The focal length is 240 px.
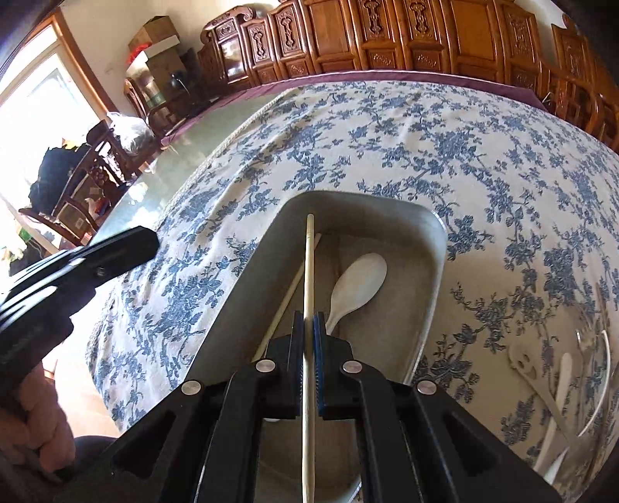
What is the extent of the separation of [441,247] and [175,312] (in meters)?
0.261

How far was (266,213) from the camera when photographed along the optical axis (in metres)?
0.270

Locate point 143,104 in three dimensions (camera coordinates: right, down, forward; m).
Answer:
(-1.206, -1.153, 1.146)

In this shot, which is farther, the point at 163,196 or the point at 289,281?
the point at 163,196

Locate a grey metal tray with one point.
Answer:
(433,271)

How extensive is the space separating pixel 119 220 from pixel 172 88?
144.1cm

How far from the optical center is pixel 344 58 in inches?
34.37

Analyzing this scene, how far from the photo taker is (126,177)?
3.495ft

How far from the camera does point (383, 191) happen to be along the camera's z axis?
0.774 feet

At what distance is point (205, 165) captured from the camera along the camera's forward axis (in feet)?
1.348

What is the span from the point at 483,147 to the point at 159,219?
1.710 ft

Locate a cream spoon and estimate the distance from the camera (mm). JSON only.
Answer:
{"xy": [359, 279], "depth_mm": 175}

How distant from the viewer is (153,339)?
220 mm

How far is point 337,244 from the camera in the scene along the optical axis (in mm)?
212

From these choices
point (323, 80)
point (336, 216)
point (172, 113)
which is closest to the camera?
point (336, 216)

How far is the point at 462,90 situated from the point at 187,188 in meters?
0.607

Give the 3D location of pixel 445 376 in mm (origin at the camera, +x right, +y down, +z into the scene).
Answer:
(95, 80, 131)

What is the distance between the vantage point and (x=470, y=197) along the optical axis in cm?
19.9

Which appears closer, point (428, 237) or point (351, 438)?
point (351, 438)
